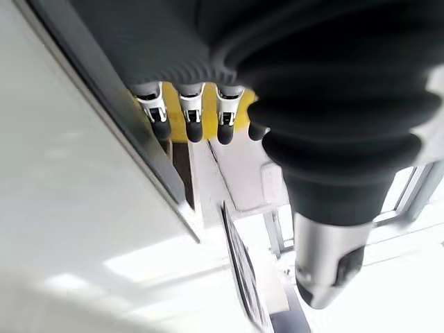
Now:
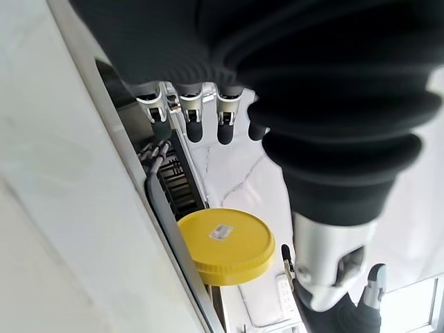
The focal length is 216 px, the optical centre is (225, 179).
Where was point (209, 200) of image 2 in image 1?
hidden
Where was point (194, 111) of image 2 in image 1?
on the gripper
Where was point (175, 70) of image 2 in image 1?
on the gripper
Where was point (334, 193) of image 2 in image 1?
on the gripper
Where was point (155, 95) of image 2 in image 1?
on the gripper
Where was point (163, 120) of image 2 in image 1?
on the gripper
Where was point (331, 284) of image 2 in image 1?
on the gripper
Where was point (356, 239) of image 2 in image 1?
on the gripper
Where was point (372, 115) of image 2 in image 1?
on the gripper
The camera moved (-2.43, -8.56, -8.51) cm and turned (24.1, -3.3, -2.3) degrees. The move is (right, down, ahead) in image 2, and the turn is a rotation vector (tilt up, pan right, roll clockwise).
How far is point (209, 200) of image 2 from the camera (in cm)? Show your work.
Same point in image 1: hidden, so can't triangulate
Estimated depth: about 71.5 cm
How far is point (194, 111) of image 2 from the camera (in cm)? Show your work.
Same point in image 1: it moves with the camera, so can't triangulate
Estimated depth: about 14.3 cm
